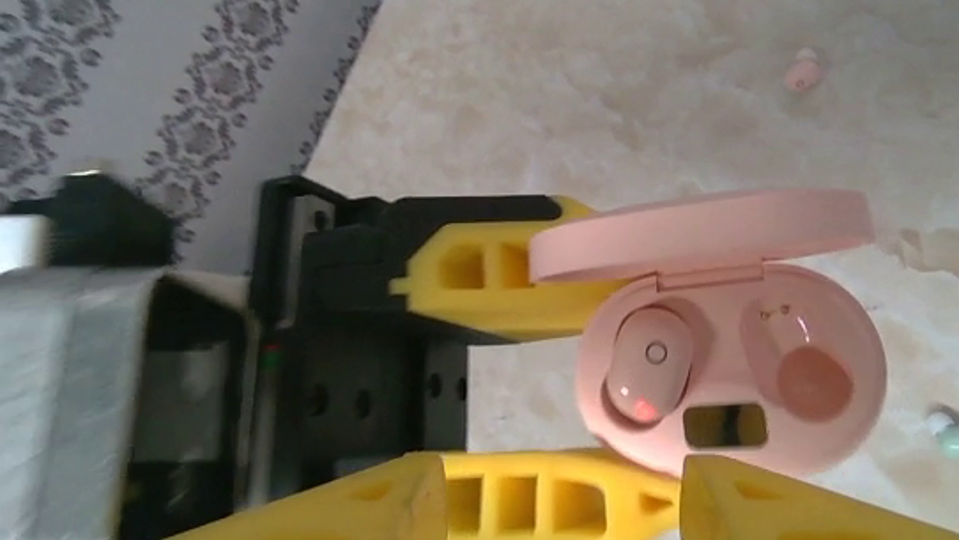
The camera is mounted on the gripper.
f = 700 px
(1) left shift needed to align gripper with the case near (745, 422)? (Y/N)
Solution: N.
(2) Is the loose pink earbud near (804, 69) right of the gripper or left of it?
Solution: Right.
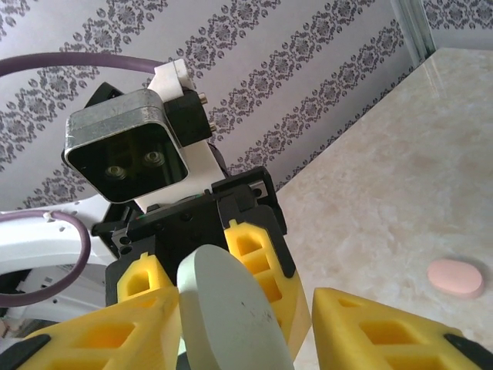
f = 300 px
(3) left shift needed to align gripper with the pink oval case near (457, 277)? (Y/N)
Solution: N.
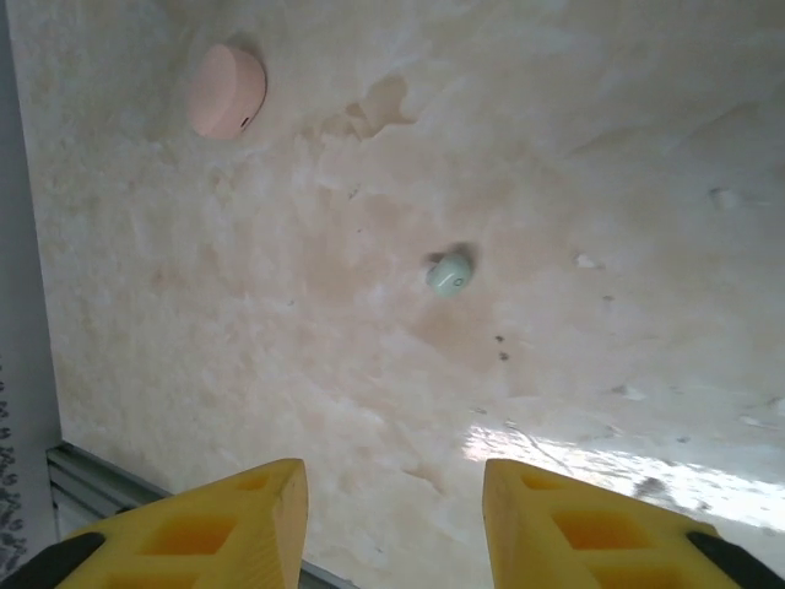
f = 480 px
(4) left shift needed to align gripper with the pale green earbud near (450, 271)? (Y/N)
Solution: N.
